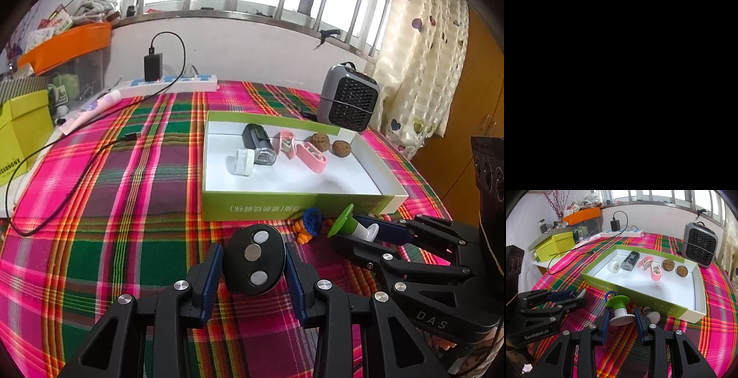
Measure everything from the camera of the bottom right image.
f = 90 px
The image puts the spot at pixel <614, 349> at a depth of 0.104 meters.
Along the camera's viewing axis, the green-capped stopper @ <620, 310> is 0.106 meters out.
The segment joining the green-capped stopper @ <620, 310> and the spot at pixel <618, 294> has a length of 0.048 meters.
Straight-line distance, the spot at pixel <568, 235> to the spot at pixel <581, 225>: 0.137 meters.
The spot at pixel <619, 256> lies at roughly 0.259 meters from the camera.
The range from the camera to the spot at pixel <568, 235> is 0.366 meters.
